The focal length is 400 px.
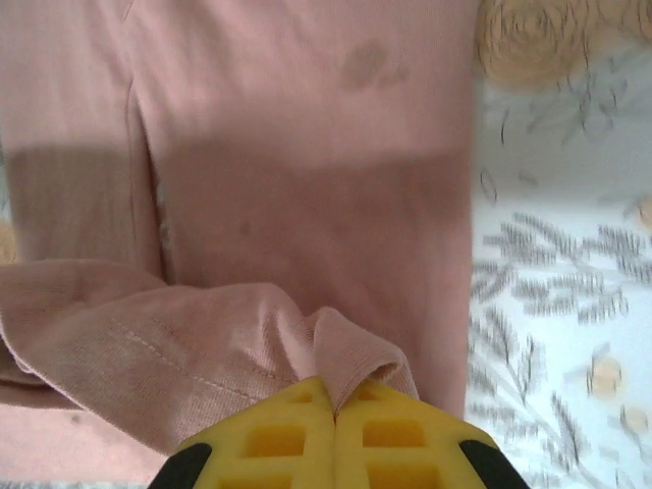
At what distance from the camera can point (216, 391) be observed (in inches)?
4.87

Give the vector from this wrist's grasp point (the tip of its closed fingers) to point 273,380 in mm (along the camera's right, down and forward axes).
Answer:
(-19, 7, 31)

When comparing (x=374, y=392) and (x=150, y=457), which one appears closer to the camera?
(x=374, y=392)

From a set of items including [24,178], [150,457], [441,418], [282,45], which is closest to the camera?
[441,418]

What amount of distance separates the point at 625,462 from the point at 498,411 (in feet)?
0.150

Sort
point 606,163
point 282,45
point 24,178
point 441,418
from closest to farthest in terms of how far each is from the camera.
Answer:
1. point 441,418
2. point 606,163
3. point 282,45
4. point 24,178

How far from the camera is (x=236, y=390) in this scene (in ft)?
0.406

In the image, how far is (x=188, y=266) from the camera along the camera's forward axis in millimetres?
185

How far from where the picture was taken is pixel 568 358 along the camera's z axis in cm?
14.7

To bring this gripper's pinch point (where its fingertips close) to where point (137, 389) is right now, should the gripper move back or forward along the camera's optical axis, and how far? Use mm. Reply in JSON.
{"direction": "forward", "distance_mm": 27}

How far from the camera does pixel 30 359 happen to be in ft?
0.386

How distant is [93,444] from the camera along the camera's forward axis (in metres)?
0.197

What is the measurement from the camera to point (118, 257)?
19.4 centimetres

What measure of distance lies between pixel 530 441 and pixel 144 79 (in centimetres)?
23.1

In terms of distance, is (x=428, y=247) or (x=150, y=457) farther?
(x=150, y=457)

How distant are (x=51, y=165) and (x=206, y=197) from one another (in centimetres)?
10.0

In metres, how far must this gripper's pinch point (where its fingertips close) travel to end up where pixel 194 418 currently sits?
0.054

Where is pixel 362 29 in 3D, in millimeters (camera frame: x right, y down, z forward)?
(13, -84, 155)

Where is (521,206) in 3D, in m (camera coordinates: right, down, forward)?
(0.071, -0.014, 0.146)

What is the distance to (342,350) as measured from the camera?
0.093 m

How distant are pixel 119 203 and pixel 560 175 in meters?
0.195

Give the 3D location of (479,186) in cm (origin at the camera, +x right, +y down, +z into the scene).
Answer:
(5.7, -2.2, 14.9)

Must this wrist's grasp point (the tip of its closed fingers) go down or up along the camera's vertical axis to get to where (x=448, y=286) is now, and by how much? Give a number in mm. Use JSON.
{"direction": "up", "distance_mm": 19}

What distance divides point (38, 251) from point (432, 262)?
0.212 metres

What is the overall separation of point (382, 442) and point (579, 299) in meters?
0.110

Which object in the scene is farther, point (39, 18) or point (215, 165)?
point (39, 18)

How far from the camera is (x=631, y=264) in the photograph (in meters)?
0.137
